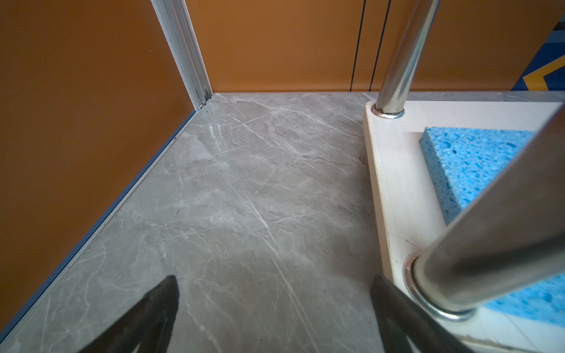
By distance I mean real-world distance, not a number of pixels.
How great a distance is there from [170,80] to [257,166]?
27.8cm

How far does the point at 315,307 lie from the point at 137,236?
193 millimetres

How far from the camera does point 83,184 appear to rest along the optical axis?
0.254 m

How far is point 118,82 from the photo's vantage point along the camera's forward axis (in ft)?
0.960

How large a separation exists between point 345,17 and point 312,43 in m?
0.065

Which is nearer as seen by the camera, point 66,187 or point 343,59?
point 66,187

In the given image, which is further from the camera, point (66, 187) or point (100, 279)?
point (66, 187)

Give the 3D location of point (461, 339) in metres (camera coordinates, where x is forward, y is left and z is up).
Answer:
(0.085, -0.080, -0.067)

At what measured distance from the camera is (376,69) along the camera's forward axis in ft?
1.256

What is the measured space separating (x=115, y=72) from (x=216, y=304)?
32.7cm

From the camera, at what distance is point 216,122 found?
35.4 cm

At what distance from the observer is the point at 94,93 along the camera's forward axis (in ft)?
0.862

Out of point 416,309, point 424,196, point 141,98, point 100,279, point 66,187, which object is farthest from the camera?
point 141,98

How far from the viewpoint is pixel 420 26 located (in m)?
0.147

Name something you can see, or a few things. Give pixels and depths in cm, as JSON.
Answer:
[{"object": "shelf post", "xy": [489, 238], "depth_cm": 6.1}]

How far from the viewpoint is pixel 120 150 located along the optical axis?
29.8 cm

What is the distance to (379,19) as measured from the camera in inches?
13.07

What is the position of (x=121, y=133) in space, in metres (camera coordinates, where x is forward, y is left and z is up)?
(0.300, 0.232, 0.056)
